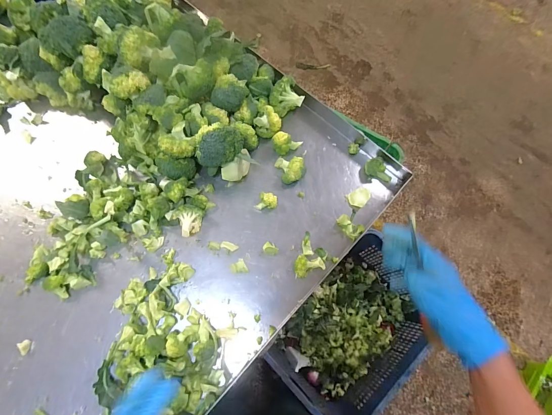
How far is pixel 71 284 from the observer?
1.477ft

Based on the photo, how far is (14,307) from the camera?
0.450m

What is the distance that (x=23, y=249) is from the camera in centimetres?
47.7

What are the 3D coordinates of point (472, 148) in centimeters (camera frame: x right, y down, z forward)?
(100.5, -30.4, 148.0)

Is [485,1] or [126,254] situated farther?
[485,1]

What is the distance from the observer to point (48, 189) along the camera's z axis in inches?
20.05

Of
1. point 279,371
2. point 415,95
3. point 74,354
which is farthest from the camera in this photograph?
point 415,95

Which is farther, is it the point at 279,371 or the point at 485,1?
the point at 485,1

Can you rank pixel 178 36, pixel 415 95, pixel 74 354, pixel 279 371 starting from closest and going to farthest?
pixel 74 354 → pixel 178 36 → pixel 279 371 → pixel 415 95

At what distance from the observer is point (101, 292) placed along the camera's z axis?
46.2 centimetres

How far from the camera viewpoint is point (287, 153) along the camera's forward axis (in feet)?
1.796

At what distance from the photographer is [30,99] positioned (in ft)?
1.838

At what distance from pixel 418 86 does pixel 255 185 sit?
151.6cm

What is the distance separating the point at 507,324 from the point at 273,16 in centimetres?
192.1

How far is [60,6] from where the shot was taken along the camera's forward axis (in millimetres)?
531

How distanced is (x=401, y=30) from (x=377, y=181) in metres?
1.633

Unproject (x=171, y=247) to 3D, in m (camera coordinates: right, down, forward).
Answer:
(-0.175, 0.067, 0.484)

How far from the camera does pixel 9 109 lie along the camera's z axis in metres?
0.555

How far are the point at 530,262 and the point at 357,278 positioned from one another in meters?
0.793

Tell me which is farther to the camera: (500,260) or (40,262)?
(500,260)

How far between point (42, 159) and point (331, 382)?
3.661ft

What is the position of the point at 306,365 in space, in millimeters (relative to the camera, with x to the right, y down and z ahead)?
(112, 584, 1073)

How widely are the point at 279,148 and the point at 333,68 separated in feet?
4.248
